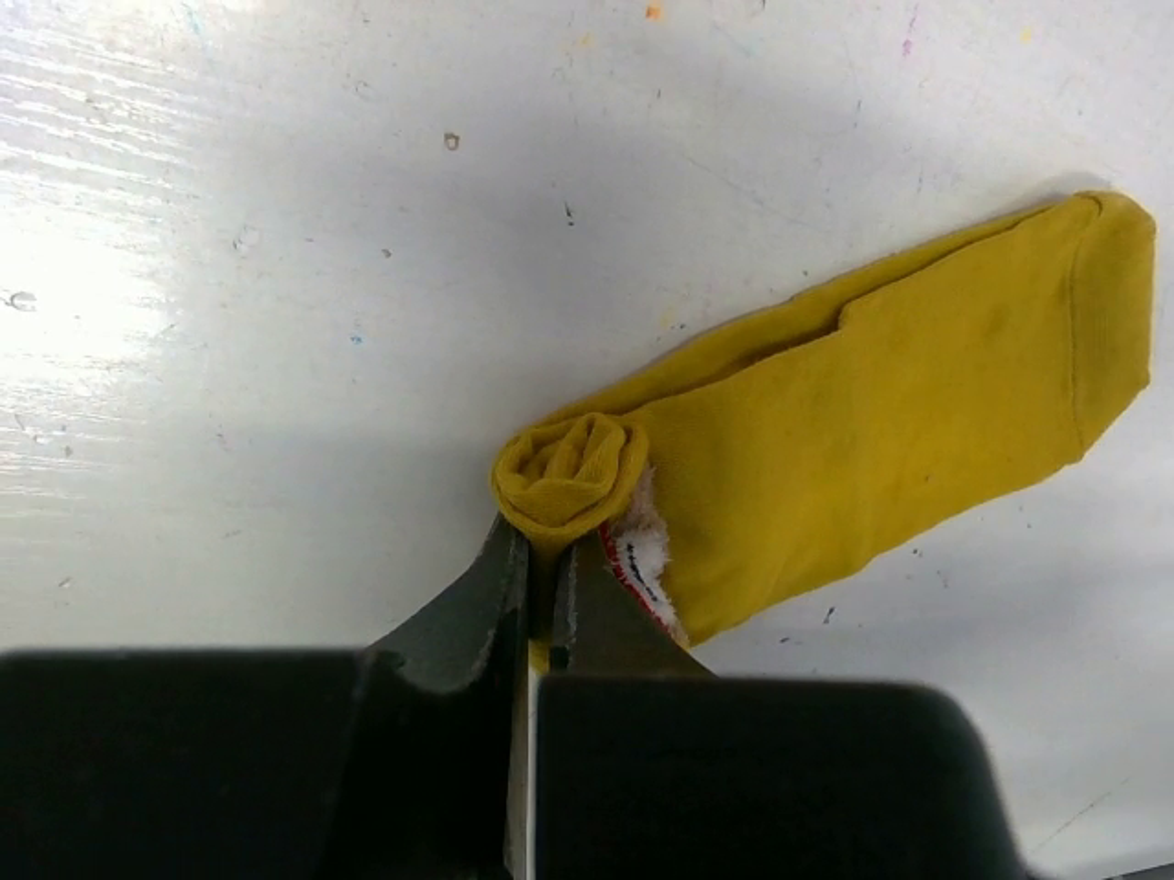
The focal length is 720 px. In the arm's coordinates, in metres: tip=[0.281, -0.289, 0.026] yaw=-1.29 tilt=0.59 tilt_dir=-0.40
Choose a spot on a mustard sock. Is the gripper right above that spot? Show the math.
Mustard sock: at (940, 376)
Where the gripper would land: (530, 494)
Offset right in the image ≈ 0.107 m
Offset up in the image ≈ 0.018 m
Image right, in the arm's axes = (cos(yaw), sin(yaw)) = (cos(-1.29), sin(-1.29)) = (0.277, -0.961)
Image up, in the arm's axes = (-sin(yaw), cos(yaw)) = (0.961, 0.277)
Move = offset right * image right + offset up * image up = 0.107 * (0.277, -0.961) + 0.018 * (0.961, 0.277) = (0.047, -0.098) m
New position = tip + move = (0.281, -0.289) + (0.047, -0.098) = (0.328, -0.387) m
Distance to move = sqrt(0.047^2 + (-0.098)^2) = 0.109 m
Lined up (within 0.02 m)? 0.109 >= 0.02, so no
